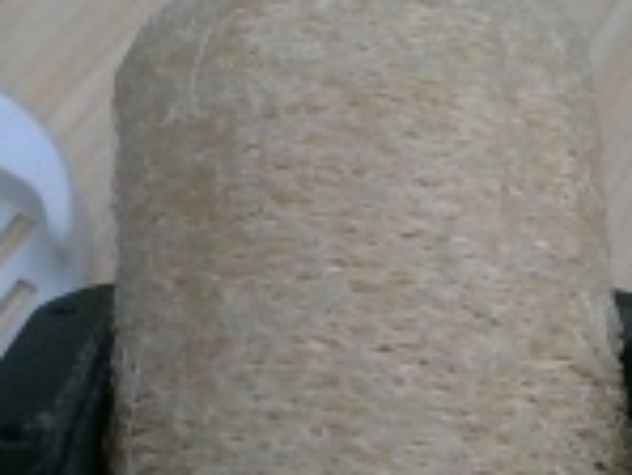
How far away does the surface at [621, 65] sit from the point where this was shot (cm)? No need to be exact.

20 cm

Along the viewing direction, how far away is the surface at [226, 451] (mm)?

60 mm

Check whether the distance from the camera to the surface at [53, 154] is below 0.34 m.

yep

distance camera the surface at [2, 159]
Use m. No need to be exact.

0.17 m

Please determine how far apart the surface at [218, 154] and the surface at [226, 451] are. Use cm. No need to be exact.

2 cm

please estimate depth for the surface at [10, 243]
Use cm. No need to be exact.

17 cm

